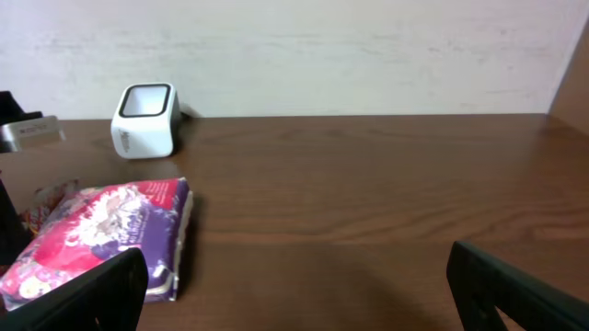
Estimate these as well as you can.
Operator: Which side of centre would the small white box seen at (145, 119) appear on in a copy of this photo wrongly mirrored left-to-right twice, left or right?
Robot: left
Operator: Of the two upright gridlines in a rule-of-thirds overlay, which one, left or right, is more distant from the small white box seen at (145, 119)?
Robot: right
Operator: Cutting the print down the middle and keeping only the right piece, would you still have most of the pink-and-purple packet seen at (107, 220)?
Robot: no
